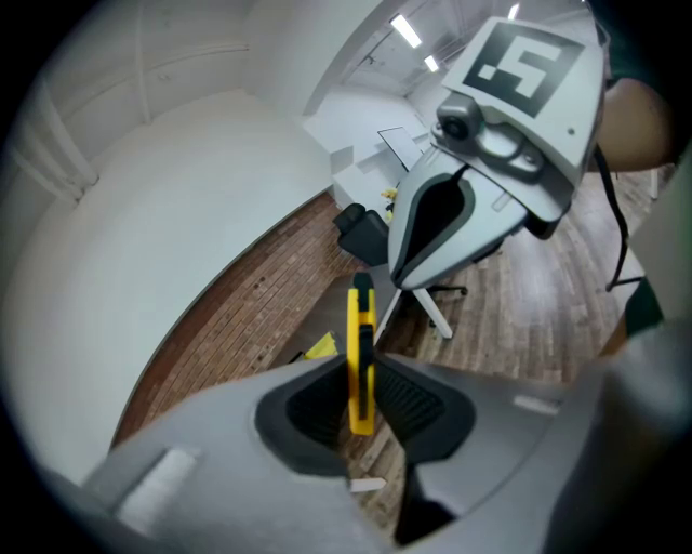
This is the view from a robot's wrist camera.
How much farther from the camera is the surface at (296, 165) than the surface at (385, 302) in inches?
20.3
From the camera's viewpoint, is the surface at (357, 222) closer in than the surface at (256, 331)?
no
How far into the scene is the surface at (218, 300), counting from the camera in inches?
37.0
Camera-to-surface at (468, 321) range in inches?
41.4
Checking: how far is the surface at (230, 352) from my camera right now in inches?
36.4
